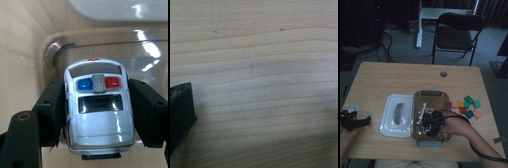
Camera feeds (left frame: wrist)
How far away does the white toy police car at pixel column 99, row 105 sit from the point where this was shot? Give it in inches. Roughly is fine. 3in
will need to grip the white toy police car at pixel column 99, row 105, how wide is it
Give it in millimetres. 36mm
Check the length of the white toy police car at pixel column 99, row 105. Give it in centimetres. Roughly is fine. 6cm
